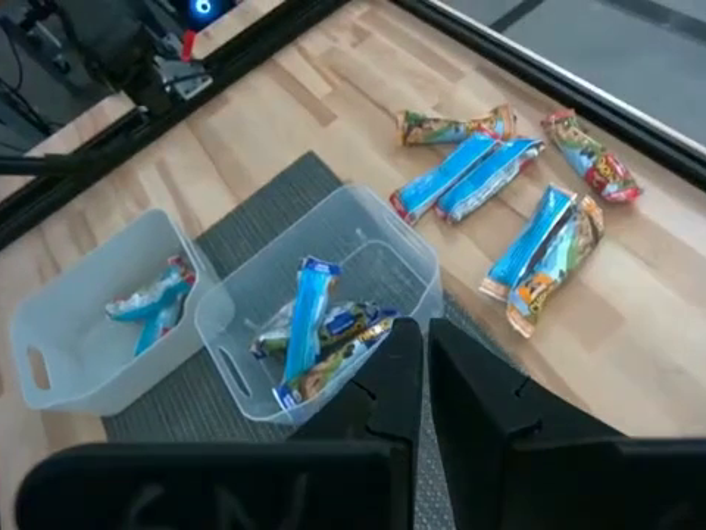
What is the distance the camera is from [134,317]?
1.747ft

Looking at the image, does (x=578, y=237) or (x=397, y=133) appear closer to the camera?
(x=578, y=237)

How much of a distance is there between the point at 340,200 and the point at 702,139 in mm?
1392

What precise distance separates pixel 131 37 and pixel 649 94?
59.69 inches

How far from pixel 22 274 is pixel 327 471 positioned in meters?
0.782

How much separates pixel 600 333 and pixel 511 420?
1.227ft

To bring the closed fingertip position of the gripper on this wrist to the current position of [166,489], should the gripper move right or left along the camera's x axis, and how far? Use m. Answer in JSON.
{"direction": "left", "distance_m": 0.032}

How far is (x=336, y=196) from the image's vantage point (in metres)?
0.450

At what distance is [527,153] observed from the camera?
18.44 inches

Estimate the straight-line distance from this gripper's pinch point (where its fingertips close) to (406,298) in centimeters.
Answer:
35.3

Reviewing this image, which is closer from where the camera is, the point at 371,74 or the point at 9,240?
the point at 371,74

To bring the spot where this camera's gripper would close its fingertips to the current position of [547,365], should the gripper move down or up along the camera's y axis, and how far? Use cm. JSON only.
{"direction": "down", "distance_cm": 6.6}

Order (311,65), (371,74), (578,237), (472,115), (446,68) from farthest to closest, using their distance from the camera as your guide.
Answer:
(311,65) > (371,74) > (446,68) > (472,115) > (578,237)

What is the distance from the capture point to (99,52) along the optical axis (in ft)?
2.038

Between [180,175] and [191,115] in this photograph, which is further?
[191,115]

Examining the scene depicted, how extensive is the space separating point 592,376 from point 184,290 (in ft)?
1.311

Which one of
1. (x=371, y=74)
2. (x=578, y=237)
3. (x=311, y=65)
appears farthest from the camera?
(x=311, y=65)

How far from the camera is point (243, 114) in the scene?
0.690m

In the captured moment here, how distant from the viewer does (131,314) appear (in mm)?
529

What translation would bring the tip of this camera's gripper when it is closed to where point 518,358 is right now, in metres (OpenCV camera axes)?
(0.122, 0.061, 0.290)

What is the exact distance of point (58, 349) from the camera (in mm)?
539

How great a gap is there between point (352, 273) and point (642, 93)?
1.472m

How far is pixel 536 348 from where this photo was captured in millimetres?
397

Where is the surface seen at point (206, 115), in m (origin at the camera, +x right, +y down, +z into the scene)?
(-0.213, -0.219, 0.718)

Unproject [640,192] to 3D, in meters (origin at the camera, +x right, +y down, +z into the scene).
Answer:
(0.262, -0.066, 0.416)

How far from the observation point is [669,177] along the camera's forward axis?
16.80 inches

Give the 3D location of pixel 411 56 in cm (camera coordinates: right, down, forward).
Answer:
(7.8, -27.6, 62.9)
